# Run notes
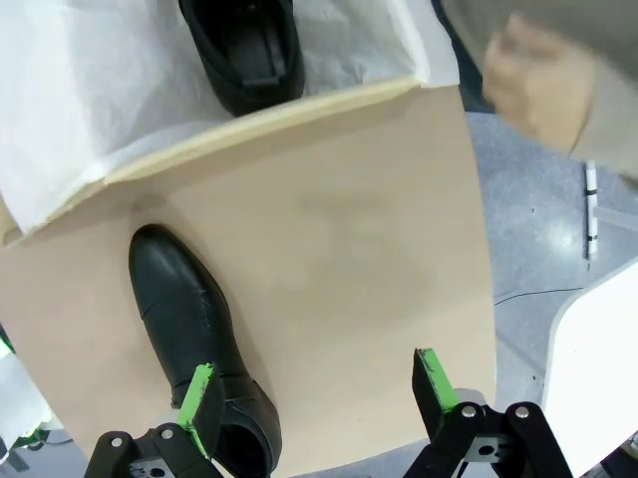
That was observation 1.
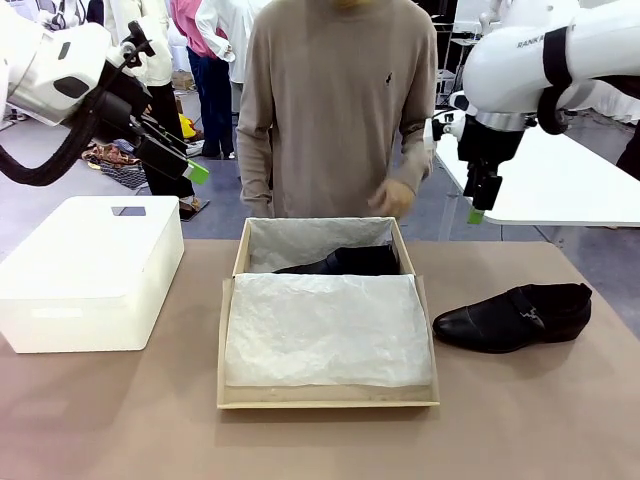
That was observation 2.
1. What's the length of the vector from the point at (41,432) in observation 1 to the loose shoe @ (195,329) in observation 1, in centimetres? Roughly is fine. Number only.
59
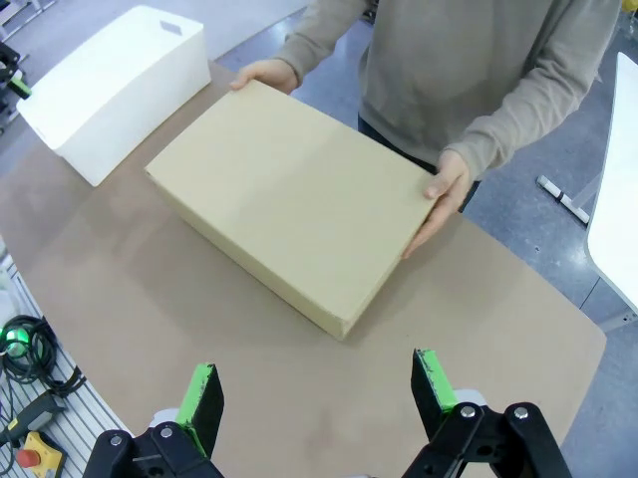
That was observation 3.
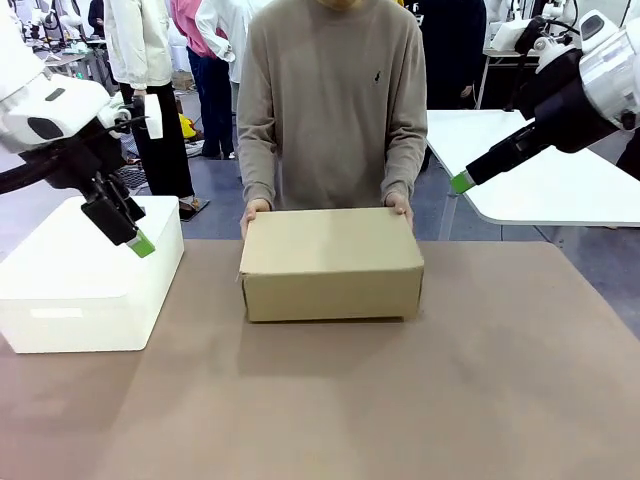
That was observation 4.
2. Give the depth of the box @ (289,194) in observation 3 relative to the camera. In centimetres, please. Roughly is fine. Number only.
44
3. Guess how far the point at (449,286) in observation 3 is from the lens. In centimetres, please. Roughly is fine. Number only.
52
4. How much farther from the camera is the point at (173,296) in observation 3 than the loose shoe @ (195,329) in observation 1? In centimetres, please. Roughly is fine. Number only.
22
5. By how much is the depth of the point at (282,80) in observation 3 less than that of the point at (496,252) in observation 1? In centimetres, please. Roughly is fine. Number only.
82
